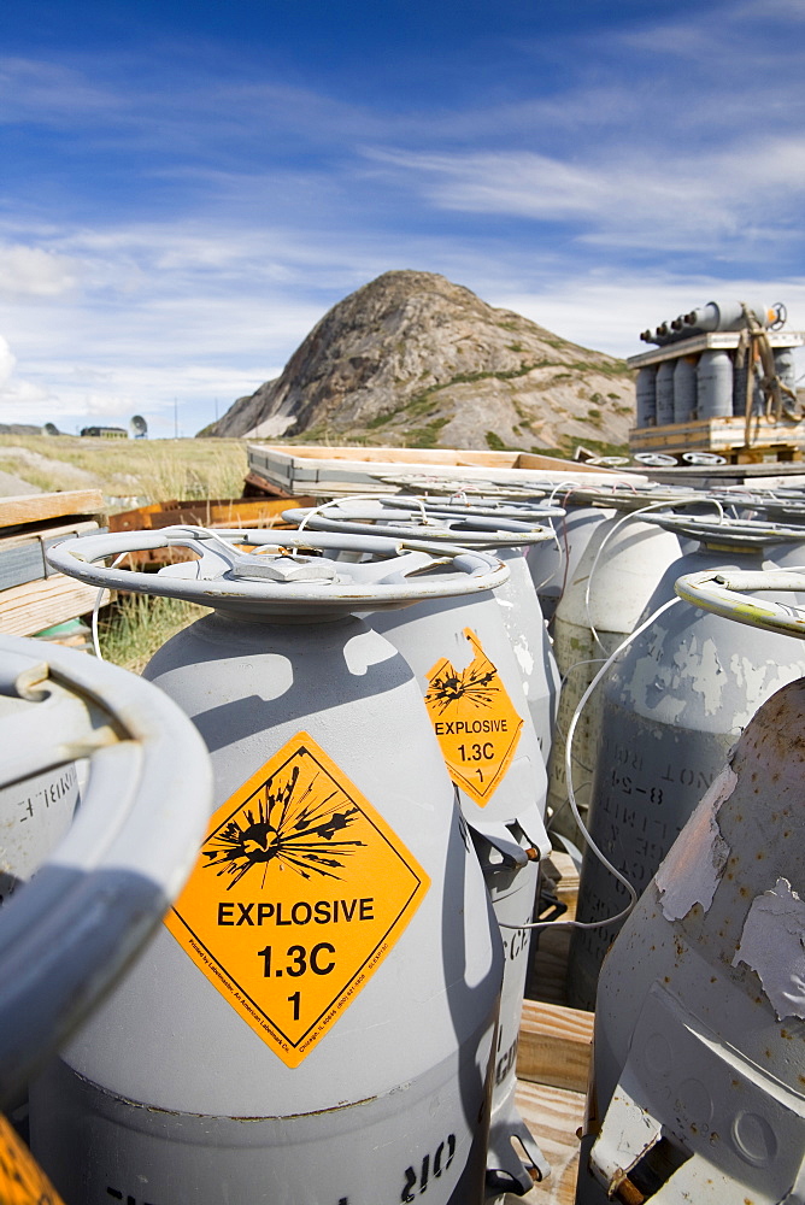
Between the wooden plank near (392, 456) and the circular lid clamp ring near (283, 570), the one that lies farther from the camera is the wooden plank.
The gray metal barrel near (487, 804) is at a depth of 778 millimetres.
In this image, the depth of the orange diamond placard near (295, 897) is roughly 526 millimetres.
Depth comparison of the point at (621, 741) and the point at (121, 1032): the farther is the point at (621, 741).
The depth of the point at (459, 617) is 801 millimetres.
